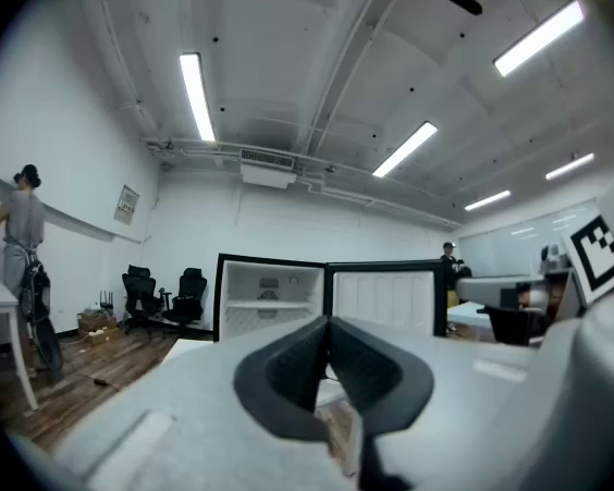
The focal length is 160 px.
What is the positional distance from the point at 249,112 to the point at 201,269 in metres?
2.698

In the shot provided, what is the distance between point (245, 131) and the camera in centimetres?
231.6

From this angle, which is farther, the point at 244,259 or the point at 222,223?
the point at 222,223

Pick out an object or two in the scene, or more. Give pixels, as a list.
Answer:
- shelf [269, 305]

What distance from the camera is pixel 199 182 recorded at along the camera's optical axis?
2.822 m

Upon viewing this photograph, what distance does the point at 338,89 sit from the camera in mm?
1569

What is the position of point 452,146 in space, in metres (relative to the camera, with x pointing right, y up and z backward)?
(2.720, 1.863, -2.122)

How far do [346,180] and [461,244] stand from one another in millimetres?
4749

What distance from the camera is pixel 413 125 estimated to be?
1.961m

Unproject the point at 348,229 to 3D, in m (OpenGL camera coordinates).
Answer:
(0.915, 0.356, -3.495)

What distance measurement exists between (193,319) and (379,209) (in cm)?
440.2

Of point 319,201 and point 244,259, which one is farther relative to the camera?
point 319,201

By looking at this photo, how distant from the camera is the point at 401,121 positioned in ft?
6.370

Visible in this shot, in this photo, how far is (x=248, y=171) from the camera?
8.416 feet

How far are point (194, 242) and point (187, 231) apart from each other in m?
0.248

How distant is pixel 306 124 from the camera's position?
210.2 cm

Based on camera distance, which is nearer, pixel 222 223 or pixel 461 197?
pixel 222 223

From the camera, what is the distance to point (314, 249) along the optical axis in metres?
3.254
